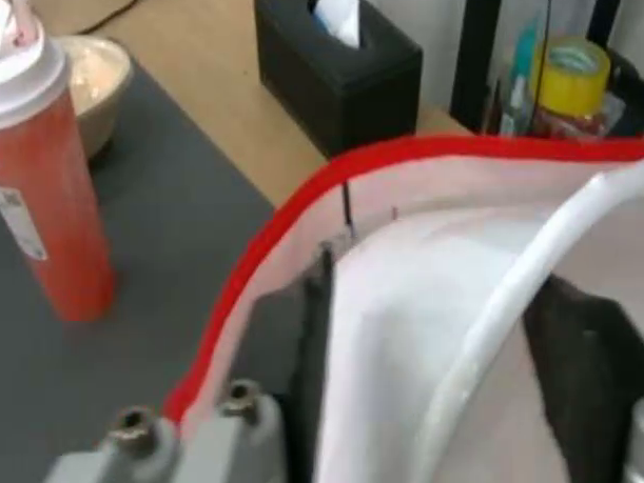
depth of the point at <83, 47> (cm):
67.5
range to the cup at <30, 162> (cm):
41.4
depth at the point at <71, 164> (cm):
44.2
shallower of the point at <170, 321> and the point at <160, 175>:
point at <170, 321>
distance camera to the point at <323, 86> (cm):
61.6
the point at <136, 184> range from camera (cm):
63.3
